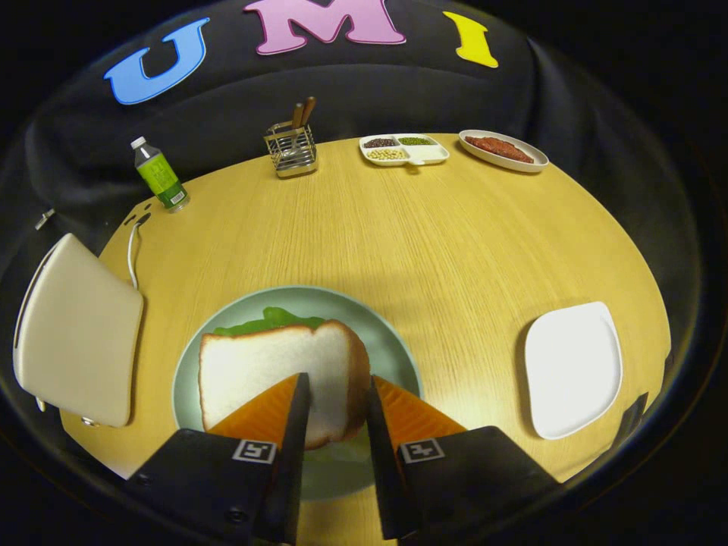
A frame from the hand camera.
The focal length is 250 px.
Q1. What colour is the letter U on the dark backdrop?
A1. The letter U is blue.

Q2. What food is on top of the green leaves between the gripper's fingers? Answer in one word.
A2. Bread

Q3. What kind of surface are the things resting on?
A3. They are on a light wooden tabletop.

Q4. Along the optical axis, what's the offset from the pale green plate near x=394, y=341 to the green-labelled bottle near x=161, y=174? Reply in plain English.
A4. 16.0 cm behind.

Q5. Is the spot at pixel x=262, y=448 located more distant from the camera compared to the wooden table near x=378, y=234? Write 1 for yes and 0 for no.
A5. 0

Q6. Say which is more distant from the camera: the spot at pixel x=313, y=167 or the spot at pixel x=130, y=287. Reply in plain English.
A6. The spot at pixel x=313, y=167 is the farther one.

